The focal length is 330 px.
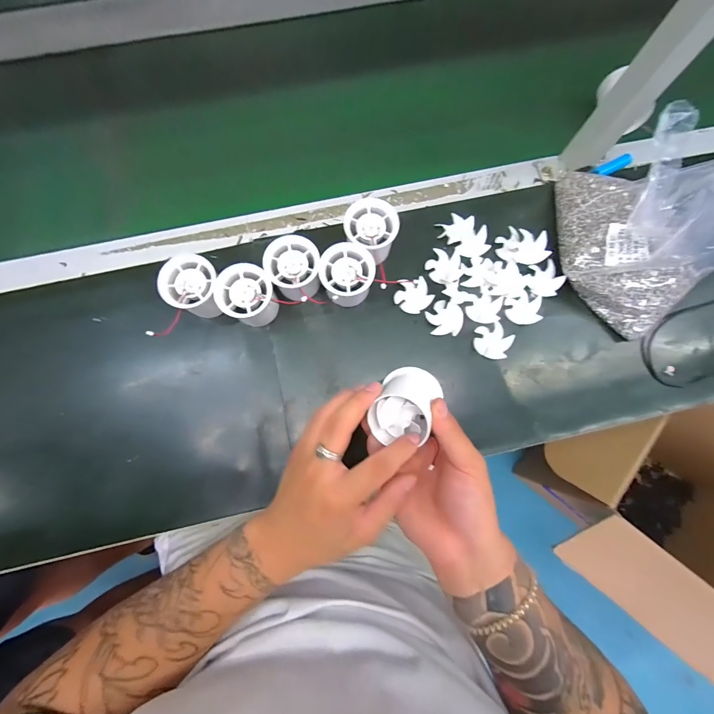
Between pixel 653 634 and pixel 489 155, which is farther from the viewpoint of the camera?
pixel 653 634

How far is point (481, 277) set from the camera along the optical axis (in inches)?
15.20

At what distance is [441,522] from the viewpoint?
26.6 centimetres

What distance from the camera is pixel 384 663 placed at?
0.247 metres

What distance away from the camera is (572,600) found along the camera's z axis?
1156mm

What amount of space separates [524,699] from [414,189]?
50.7cm

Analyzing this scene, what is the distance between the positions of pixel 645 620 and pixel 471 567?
122.1cm

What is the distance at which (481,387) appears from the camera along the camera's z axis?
0.379m

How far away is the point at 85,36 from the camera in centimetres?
47.3

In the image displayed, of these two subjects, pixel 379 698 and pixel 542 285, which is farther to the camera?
pixel 542 285

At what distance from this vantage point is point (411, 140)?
421 millimetres

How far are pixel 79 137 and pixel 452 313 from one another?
1.765 ft

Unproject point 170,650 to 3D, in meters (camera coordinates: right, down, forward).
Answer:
(-0.149, 0.234, 0.264)

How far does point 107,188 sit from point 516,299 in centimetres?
53.6

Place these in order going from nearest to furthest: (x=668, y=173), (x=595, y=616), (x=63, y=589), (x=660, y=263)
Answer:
(x=668, y=173) < (x=660, y=263) < (x=63, y=589) < (x=595, y=616)

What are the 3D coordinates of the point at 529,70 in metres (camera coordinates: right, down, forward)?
(0.236, -0.392, 0.452)

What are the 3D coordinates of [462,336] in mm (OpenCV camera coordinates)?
(122, -24, 382)

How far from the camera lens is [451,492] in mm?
260

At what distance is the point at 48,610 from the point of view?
0.612 metres

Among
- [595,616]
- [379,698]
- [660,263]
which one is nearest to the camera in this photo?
[379,698]

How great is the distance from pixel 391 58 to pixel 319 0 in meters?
0.133

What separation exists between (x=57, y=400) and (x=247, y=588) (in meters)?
0.305
